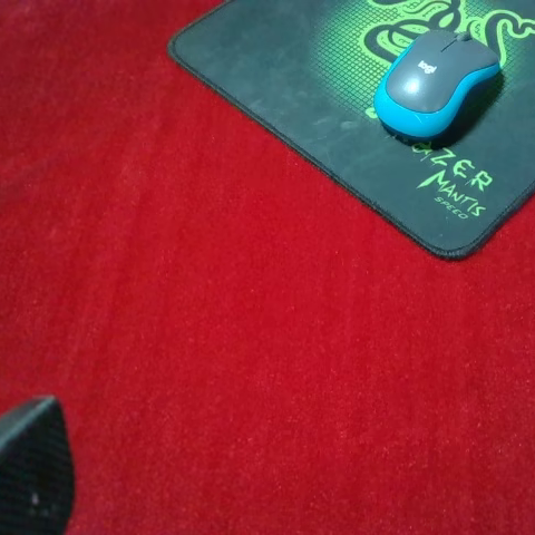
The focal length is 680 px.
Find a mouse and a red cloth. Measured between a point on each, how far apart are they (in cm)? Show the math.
Mouse: pixel (422, 91), depth ≈ 41.9 cm
Red cloth: pixel (264, 365), depth ≈ 36.9 cm
Difference across the image ≈ 18.6 cm
Depth difference = 41.9 - 36.9 = 5.0 cm
Distance = √(difference across the image² + depth difference²) = √(18.6² + 5.0²) = 19.3 cm
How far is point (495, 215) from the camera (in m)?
0.409
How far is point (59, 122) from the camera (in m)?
0.469
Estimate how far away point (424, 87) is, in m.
0.419
